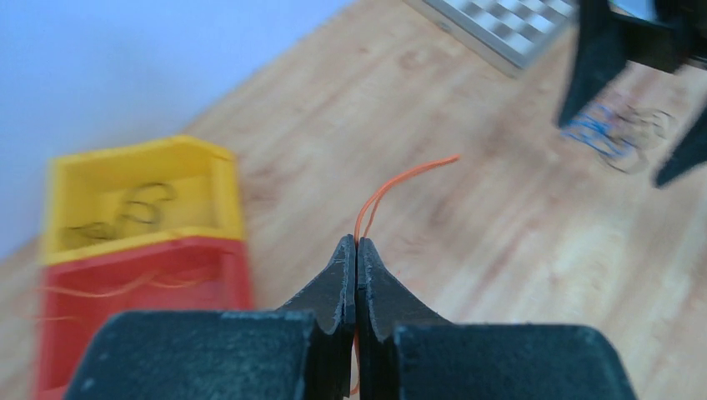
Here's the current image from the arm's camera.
Q1. Camera-wise, the point at [144, 263] or the point at [179, 158], which is closer?
A1. The point at [144, 263], it seems.

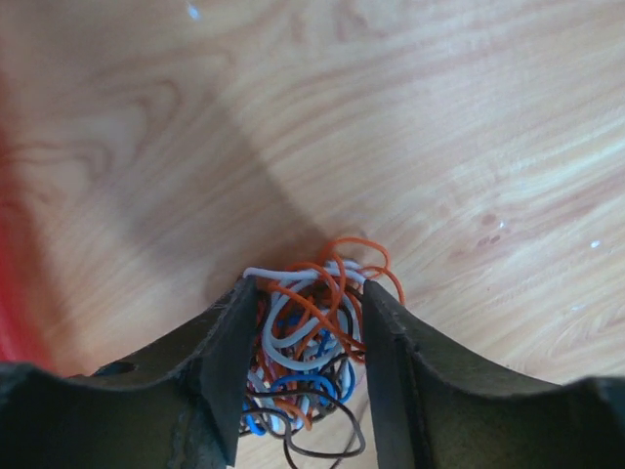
Q2. Camera-wise, the point at [528, 210] or the point at [252, 78], which is closer?
A2. The point at [252, 78], it seems.

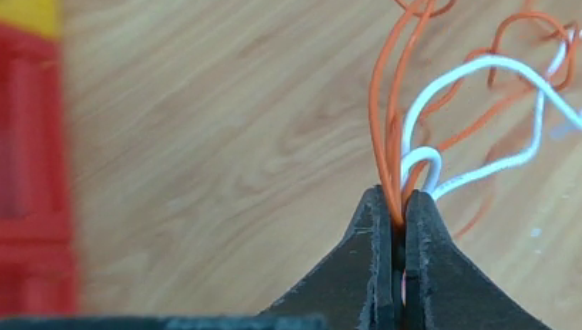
Q3. Camera-wise, the point at [108, 19] or the point at [22, 290], which is closer?
A3. The point at [22, 290], it seems.

